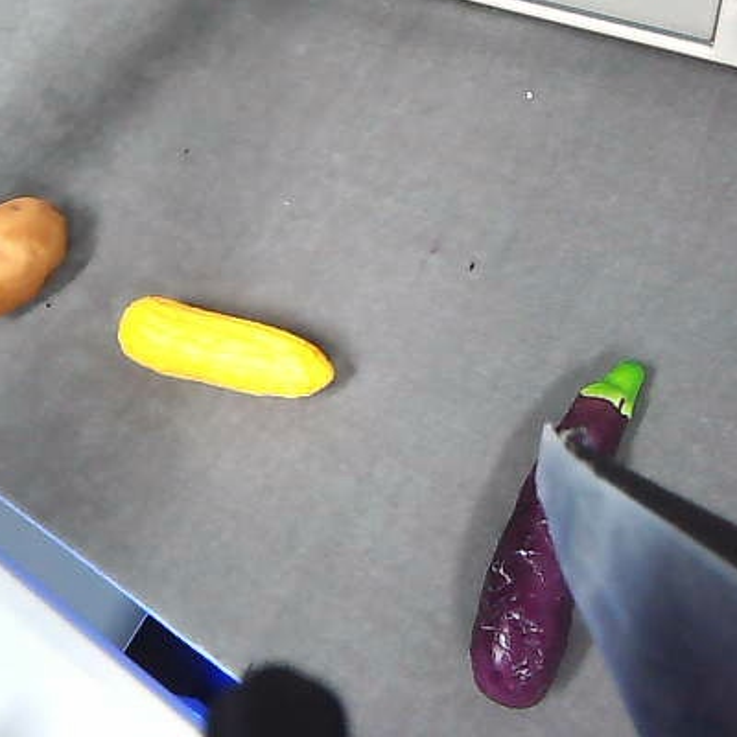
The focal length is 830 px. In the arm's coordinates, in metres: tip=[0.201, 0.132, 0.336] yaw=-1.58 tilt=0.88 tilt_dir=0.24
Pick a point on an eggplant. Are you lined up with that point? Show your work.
Eggplant: pixel (542, 570)
Where the gripper would land if lowered vertically: (449, 651)
Offset right in the image ≈ 0.048 m
Offset up in the image ≈ 0.030 m
Image right, in the arm's axes = (cos(yaw), sin(yaw)) = (cos(-1.58), sin(-1.58)) = (-0.009, -1.000)
Image up, in the arm's axes = (-sin(yaw), cos(yaw)) = (1.000, -0.009)
Move = offset right · image right + offset up · image up = 0.048 · (-0.009, -1.000) + 0.030 · (1.000, -0.009) = (0.030, -0.048) m
Target = tip + move = (0.201, 0.132) + (0.030, -0.048) = (0.231, 0.084) m
Length of the move = √(0.030² + (-0.048)²) = 0.057 m
Lined up (within 0.02 m)? 0.057 ≥ 0.02, so no
